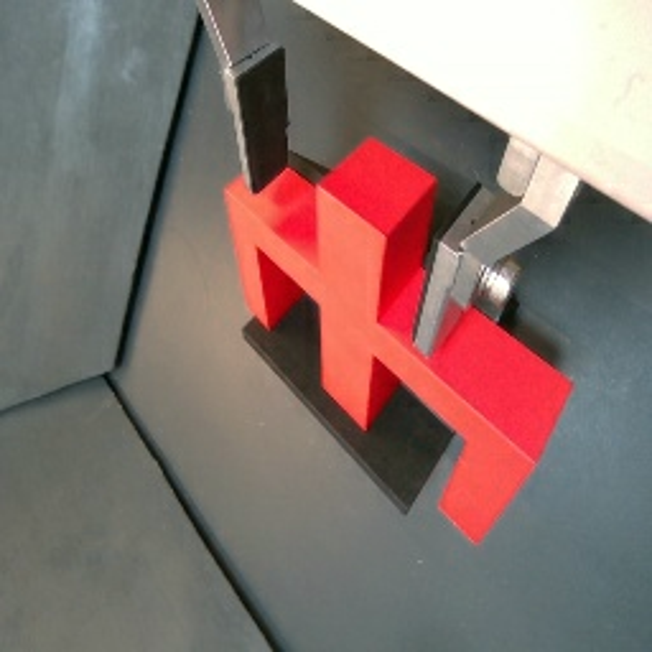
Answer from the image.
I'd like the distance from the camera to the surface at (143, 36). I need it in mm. ~288 millimeters
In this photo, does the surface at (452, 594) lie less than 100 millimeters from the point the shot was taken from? no
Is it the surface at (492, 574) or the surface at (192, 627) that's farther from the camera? the surface at (192, 627)
